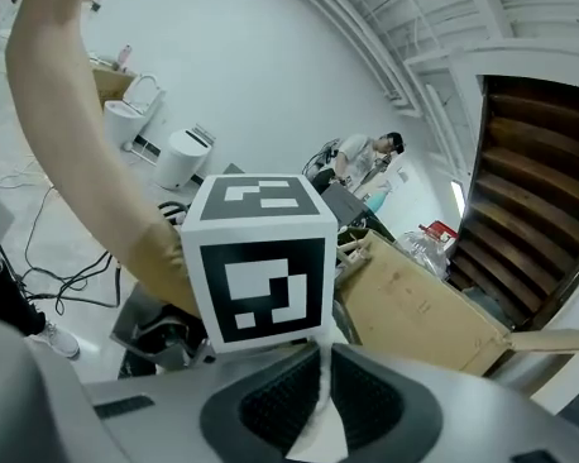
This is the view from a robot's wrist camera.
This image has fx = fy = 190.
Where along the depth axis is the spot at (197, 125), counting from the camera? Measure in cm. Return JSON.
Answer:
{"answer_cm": 208}
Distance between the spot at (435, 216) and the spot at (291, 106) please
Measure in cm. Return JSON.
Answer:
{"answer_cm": 313}
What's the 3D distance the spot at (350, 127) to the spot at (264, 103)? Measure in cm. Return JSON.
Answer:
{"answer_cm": 110}
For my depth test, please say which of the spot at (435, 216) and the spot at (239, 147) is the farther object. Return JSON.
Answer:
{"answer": "spot at (435, 216)"}
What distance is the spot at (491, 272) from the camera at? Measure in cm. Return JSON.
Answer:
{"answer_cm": 126}
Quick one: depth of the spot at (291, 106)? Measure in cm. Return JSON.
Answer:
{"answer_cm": 209}
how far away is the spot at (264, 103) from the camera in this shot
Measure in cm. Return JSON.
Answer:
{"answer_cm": 205}
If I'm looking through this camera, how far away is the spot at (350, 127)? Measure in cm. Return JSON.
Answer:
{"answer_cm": 224}
